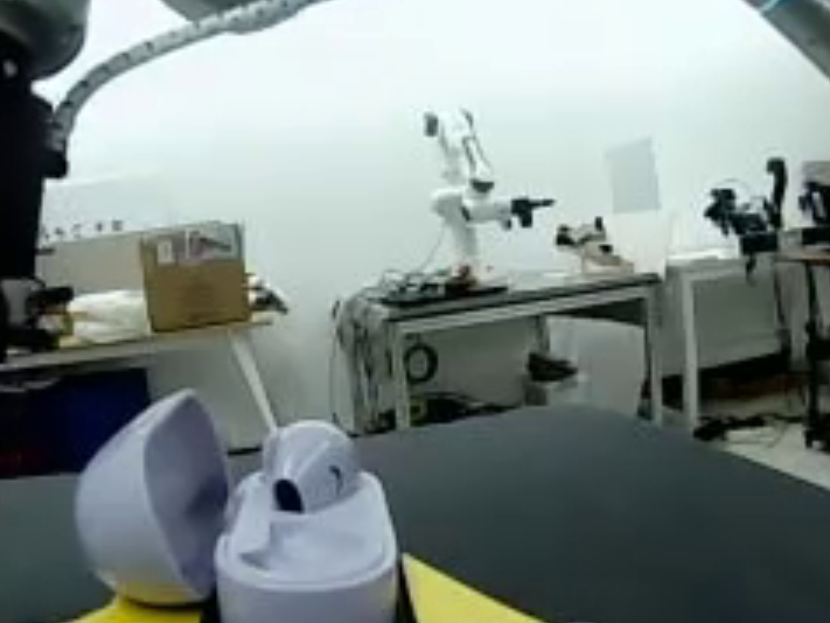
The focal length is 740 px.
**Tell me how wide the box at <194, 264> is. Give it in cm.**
~33cm.

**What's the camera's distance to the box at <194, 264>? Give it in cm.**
~245cm.

